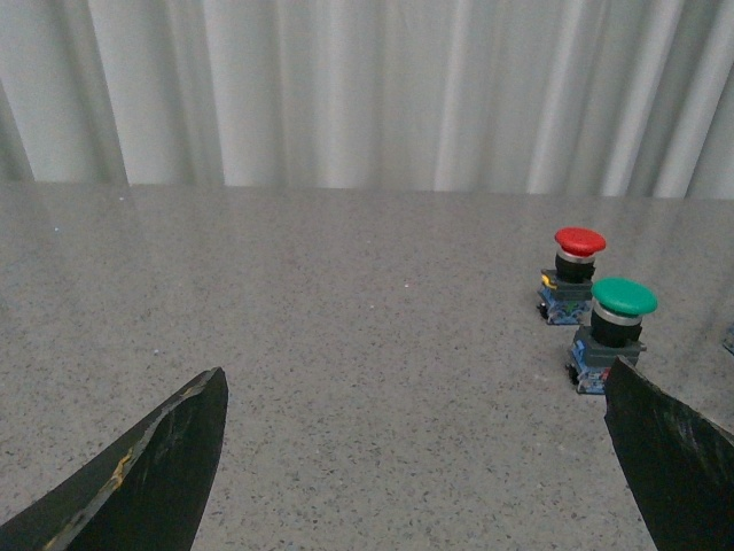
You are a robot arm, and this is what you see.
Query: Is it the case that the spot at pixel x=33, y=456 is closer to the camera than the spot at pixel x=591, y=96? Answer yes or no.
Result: Yes.
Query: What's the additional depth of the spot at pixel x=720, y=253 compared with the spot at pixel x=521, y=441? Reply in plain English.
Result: The front-to-back separation from the spot at pixel x=521, y=441 back to the spot at pixel x=720, y=253 is 24.0cm.
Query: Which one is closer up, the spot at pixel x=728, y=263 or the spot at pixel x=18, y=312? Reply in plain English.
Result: Comparing the spot at pixel x=728, y=263 with the spot at pixel x=18, y=312, the nearer to the camera is the spot at pixel x=18, y=312.
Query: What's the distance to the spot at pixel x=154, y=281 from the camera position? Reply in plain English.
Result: Looking through the camera, the spot at pixel x=154, y=281 is about 44.0cm away.
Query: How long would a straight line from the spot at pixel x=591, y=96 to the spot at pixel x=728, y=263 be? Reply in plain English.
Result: The actual distance between the spot at pixel x=591, y=96 and the spot at pixel x=728, y=263 is close to 28.7cm.
